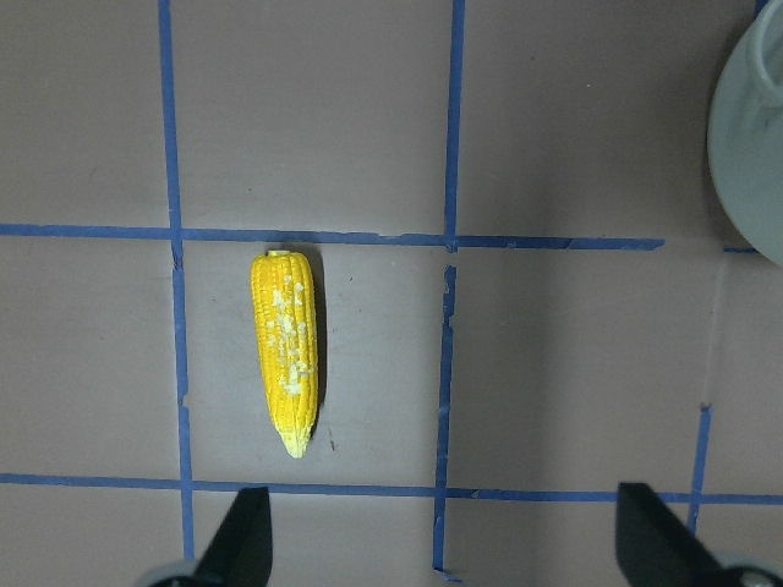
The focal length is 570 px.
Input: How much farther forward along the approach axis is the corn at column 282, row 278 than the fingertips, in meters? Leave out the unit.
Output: 0.298
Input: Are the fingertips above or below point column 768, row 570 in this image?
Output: above
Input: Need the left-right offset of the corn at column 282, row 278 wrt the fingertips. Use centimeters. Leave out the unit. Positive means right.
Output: -10.5
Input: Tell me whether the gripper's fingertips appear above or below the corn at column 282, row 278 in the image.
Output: below
